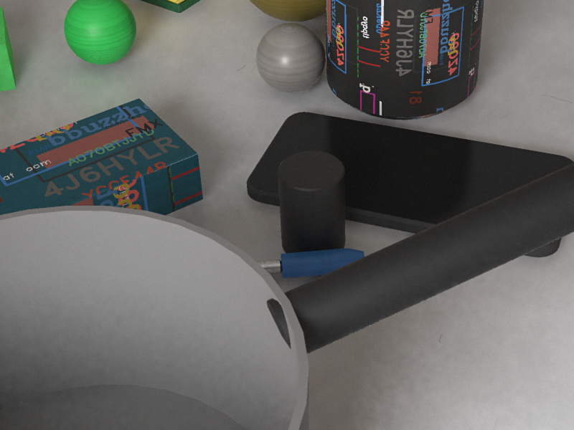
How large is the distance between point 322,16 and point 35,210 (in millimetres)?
343

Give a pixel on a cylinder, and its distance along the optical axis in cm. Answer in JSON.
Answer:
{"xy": [312, 202], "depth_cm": 48.6}

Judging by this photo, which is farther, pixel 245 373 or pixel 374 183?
pixel 374 183

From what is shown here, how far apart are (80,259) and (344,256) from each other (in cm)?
13.6

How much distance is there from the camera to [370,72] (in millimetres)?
579

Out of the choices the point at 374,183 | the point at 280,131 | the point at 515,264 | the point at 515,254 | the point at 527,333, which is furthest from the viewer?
the point at 280,131

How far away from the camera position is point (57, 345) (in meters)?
0.435

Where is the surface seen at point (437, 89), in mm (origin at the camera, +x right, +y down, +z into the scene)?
(81, -67, 584)

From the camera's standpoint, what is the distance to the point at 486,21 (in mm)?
681

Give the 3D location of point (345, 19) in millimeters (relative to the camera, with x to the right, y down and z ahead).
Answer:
(31, -103, 571)

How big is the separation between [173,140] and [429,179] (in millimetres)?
129

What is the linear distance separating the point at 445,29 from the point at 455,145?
6.0cm

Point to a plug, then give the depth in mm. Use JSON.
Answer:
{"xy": [311, 262], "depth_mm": 496}

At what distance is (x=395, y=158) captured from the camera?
558mm

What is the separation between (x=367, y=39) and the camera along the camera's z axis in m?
0.568

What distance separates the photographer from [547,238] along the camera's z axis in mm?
367

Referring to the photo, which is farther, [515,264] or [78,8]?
[78,8]

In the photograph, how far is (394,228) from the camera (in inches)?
20.66

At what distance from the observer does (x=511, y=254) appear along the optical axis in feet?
1.195
